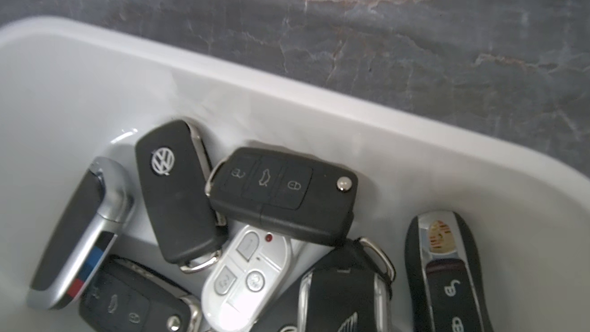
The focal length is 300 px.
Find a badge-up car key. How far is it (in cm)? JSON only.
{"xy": [96, 215], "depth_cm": 14.2}
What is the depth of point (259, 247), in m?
0.140
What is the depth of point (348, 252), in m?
0.128
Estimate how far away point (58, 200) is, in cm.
15.9
